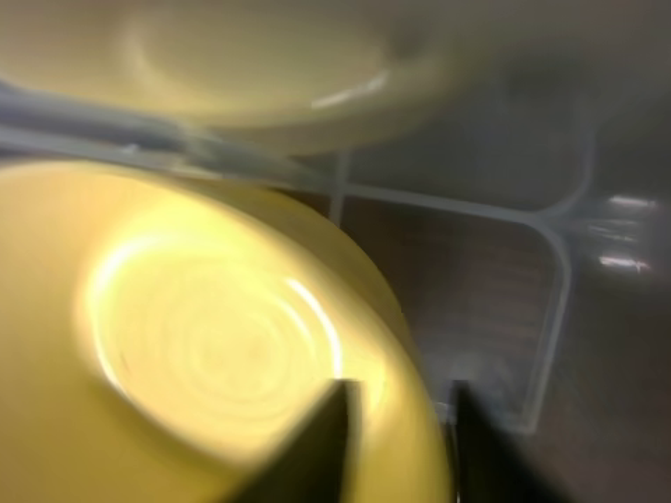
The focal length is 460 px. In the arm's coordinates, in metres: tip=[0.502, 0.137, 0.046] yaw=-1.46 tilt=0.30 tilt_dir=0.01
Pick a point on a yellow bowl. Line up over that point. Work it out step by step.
Yellow bowl: at (160, 327)
Where the gripper would land: (392, 342)
Offset right in the picture ≈ -0.070 m
Offset up in the picture ≈ 0.006 m
Picture right, in the arm's axes = (cos(yaw), sin(yaw)) = (cos(-1.46), sin(-1.46)) = (0.111, -0.994)
Picture up, in the arm's axes = (-sin(yaw), cos(yaw)) = (0.994, 0.111)
Move = offset right × picture right + offset up × picture up = -0.070 × (0.111, -0.994) + 0.006 × (0.994, 0.111) = (-0.002, 0.070) m
New position = tip + move = (0.502, 0.137) + (-0.002, 0.070) = (0.500, 0.207) m
Length of the move = √((-0.002)² + 0.070²) = 0.070 m
Lined up already (within 0.02 m)? 0.070 ≥ 0.02, so no
